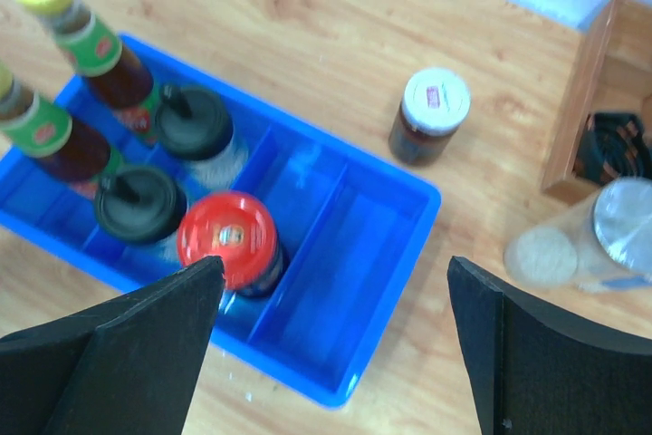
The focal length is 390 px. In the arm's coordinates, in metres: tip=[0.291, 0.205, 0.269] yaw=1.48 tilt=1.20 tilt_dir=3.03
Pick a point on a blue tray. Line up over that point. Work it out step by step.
Blue tray: at (354, 210)
Going straight down, the gripper lands at: (328, 317)
Offset right in the picture ≈ 0.025 m
Offset up in the picture ≈ 0.109 m
Picture right, in the arm's axes = (cos(yaw), sin(yaw)) = (cos(1.48), sin(1.48)) = (0.091, 0.996)
Picture up, in the arm's axes = (-sin(yaw), cos(yaw)) = (-0.996, 0.091)
Move = offset right × picture right + offset up × picture up = 0.025 × (0.091, 0.996) + 0.109 × (-0.996, 0.091) = (-0.106, 0.035) m
Target = tip + move = (0.291, 0.205) + (-0.106, 0.035) = (0.185, 0.240) m
Distance to move = √((-0.106)² + 0.035²) = 0.112 m
Lined up before the move (within 0.02 m)? 0.112 ≥ 0.02, so no
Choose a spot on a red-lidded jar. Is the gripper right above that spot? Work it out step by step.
Red-lidded jar: at (226, 230)
Going straight down, the gripper lands at: (328, 317)
Offset right in the picture ≈ -0.070 m
Offset up in the picture ≈ 0.045 m
Picture right, in the arm's axes = (cos(yaw), sin(yaw)) = (cos(1.48), sin(1.48)) = (0.091, 0.996)
Picture up, in the arm's axes = (-sin(yaw), cos(yaw)) = (-0.996, 0.091)
Move = offset right × picture right + offset up × picture up = -0.070 × (0.091, 0.996) + 0.045 × (-0.996, 0.091) = (-0.051, -0.066) m
Target = tip + move = (0.291, 0.205) + (-0.051, -0.066) = (0.240, 0.139) m
Distance to move = √((-0.051)² + (-0.066)²) = 0.083 m
Lined up (within 0.02 m)? 0.083 ≥ 0.02, so no
